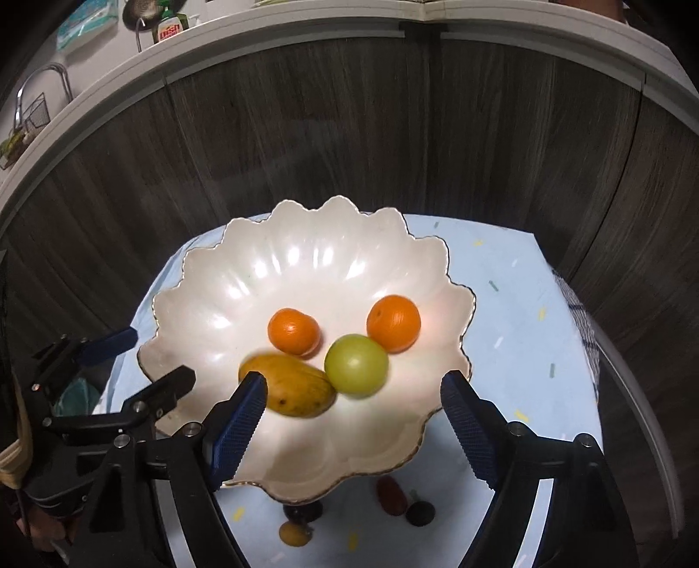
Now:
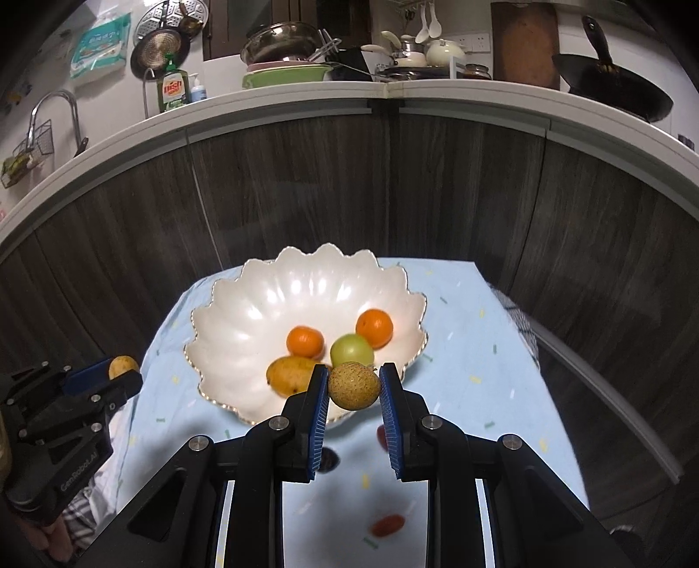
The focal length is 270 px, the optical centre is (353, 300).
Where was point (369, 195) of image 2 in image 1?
[403, 135]
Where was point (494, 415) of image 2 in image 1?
hidden
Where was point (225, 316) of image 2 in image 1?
[199, 296]
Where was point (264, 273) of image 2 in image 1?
[252, 236]
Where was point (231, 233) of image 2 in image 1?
[228, 182]
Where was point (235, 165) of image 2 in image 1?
[227, 101]
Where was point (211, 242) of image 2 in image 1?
[204, 195]
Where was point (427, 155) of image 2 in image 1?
[478, 90]
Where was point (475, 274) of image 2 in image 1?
[536, 252]
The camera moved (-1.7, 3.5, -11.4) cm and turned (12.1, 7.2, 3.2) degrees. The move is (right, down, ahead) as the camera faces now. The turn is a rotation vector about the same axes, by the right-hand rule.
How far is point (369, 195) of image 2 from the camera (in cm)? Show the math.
In image 1: (403, 135)
Lens distortion: too large to triangulate
Depth by eye: about 63.3 cm
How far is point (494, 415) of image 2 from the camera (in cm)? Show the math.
In image 1: hidden, so can't triangulate
Depth by eye: about 24.7 cm
